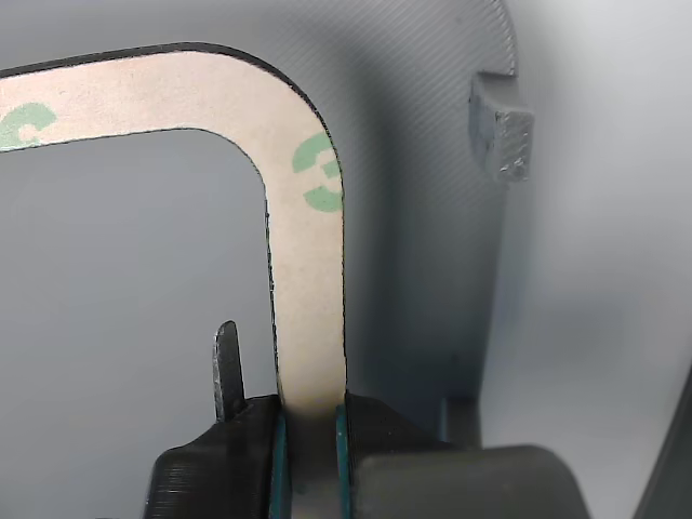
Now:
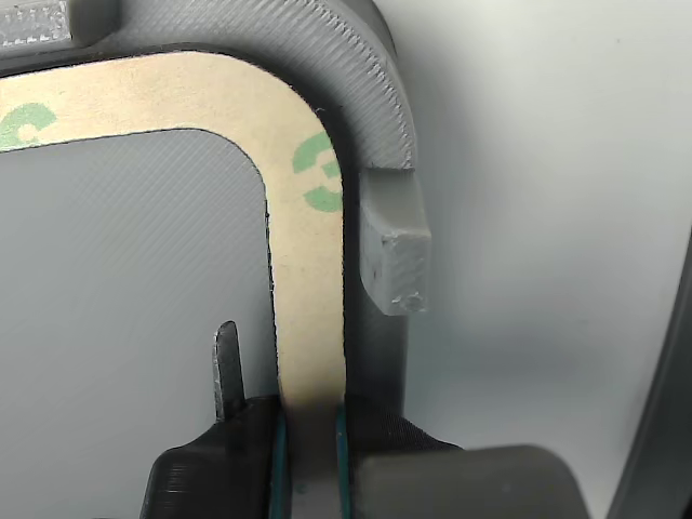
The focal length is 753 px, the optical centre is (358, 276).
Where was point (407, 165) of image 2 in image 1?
[511, 72]
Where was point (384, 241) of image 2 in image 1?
[497, 116]
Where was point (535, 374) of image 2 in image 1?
[606, 297]
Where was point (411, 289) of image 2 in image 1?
[517, 158]
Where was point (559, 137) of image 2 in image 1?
[632, 79]
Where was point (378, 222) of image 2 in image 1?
[492, 103]
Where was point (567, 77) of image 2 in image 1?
[638, 27]
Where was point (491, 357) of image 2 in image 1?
[568, 277]
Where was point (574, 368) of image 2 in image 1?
[641, 294]
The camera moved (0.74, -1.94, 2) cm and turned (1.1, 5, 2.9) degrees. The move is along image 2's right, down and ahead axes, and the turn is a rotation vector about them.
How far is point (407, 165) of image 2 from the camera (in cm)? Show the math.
In image 1: (511, 72)
Lens distortion: too large to triangulate
Estimated depth ≈ 11.4 cm
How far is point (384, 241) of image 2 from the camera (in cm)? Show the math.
In image 1: (497, 116)
Lens distortion: too large to triangulate
Estimated depth ≈ 9.5 cm
